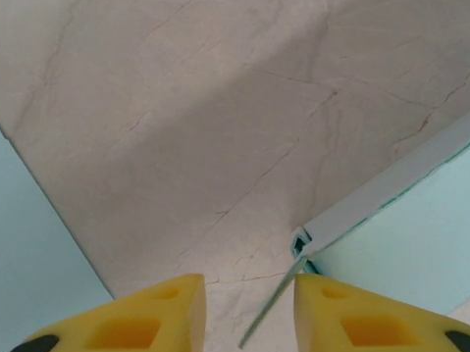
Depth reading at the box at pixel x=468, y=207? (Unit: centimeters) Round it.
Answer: 11
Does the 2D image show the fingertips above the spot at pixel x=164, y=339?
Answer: yes
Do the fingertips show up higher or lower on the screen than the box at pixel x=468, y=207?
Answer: lower
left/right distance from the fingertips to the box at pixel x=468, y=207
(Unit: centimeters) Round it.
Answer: 6 to the right
